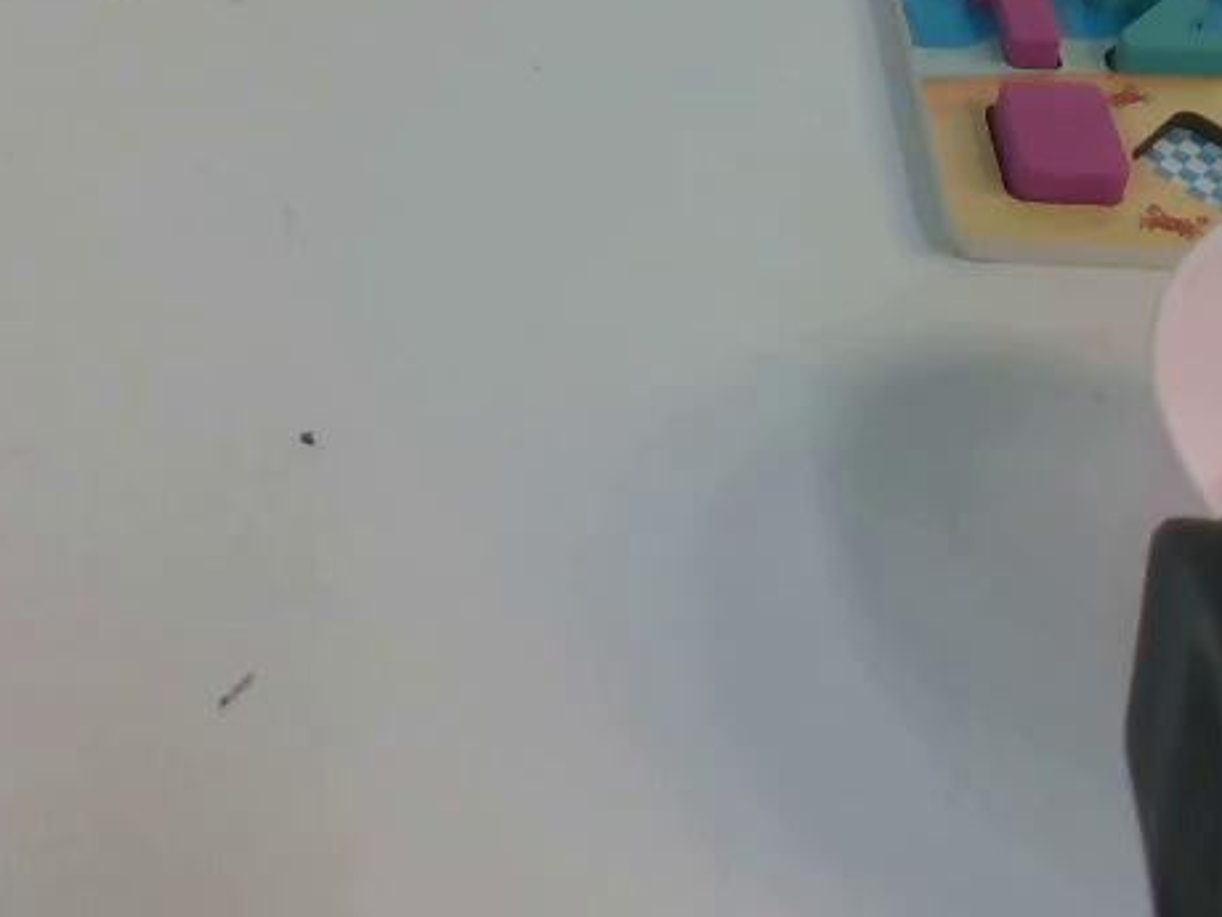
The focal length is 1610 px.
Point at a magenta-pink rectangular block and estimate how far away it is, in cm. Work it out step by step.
Location: (1053, 131)
Edge pixels: (994, 142), (1119, 142)
Apparent size = 1119 - 994 = 125 px
Actual size ≈ 2.6 cm
Distance = focal length · actual size / apparent size = 1610 · 2.6 / 125 = 33.5 cm
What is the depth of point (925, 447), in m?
0.286
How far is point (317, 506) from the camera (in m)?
0.270
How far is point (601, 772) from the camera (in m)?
0.234
